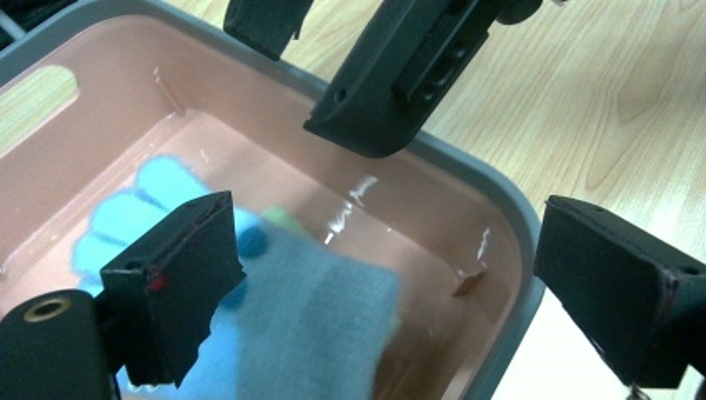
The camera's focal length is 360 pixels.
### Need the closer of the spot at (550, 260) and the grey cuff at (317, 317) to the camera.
It looks like the spot at (550, 260) is nearer.

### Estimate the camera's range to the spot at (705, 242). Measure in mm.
Estimated at 192 mm.

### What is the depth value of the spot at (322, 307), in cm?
About 12.2 cm.

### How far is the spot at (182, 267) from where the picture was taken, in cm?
7.0 cm or so.

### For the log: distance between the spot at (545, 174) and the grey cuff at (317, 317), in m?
Best guess: 0.173 m.

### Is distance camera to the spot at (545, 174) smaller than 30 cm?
Yes

